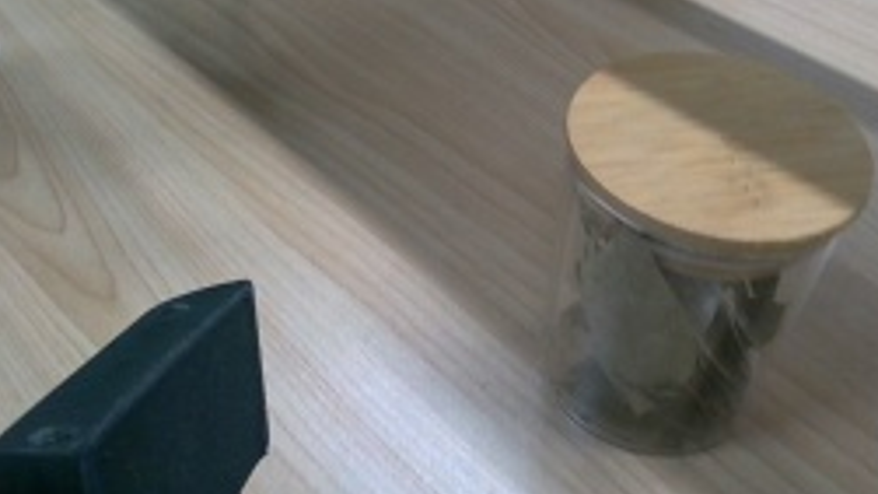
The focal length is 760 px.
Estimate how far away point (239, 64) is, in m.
0.328
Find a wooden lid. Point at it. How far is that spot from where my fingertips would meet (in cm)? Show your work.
Where the fingertips would meet: at (569, 320), depth ~ 11.2 cm
Wooden lid: at (718, 152), depth ~ 16.4 cm
Ahead = object depth - fingertip depth = 16.4 - 11.2 = 5.2 cm
Right of the fingertips ~ 3.6 cm
Down from the fingertips ~ -3.3 cm
Distance = sqrt(ahead**2 + right**2 + down**2) = sqrt(5.2**2 + 3.6**2 + (-3.3)**2) = 7.1 cm
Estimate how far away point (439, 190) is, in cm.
27.9
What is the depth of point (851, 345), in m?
0.239
